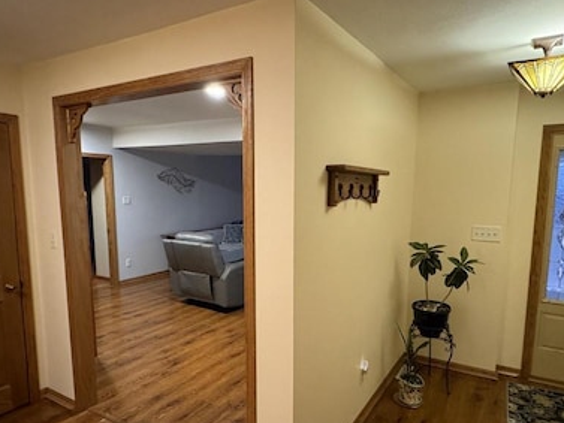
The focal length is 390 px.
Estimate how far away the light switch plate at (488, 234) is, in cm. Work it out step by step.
Opposite edges: (470, 233), (501, 234)
Real size: about 24.0 cm
Apparent size = sqrt((501 - 470)^2 + (234 - 233)^2) = 31 px
Depth = focal length * real size / apparent size = 390 * 24.0 / 31 = 301.9 cm
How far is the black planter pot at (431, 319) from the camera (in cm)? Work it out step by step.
Opposite edges: (411, 308), (451, 308)
Real size: about 29.3 cm
Apparent size = 451 - 411 = 40 px
Depth = focal length * real size / apparent size = 390 * 29.3 / 40 = 285.7 cm
